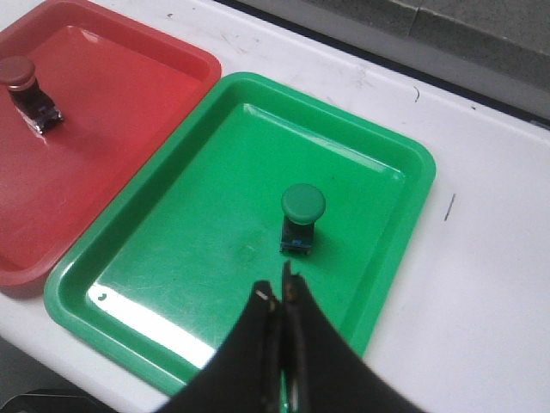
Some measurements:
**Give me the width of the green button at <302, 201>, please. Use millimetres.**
36 millimetres

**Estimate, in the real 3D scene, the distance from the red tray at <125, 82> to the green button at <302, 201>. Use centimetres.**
29.3 centimetres

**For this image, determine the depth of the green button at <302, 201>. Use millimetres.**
355 millimetres

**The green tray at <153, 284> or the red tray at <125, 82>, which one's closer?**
the green tray

